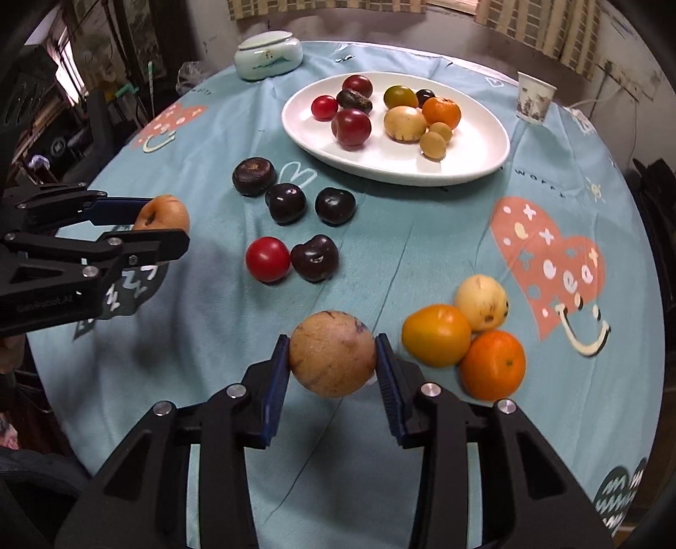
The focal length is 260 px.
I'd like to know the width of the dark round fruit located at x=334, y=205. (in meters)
0.032 meters
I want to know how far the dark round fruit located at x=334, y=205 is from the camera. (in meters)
0.193 meters
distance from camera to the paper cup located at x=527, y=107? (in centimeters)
26.5 centimeters
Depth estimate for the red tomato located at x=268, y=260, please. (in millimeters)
171 millimeters
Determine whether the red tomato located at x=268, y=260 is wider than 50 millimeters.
No
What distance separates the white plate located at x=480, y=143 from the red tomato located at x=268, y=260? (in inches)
10.2 inches
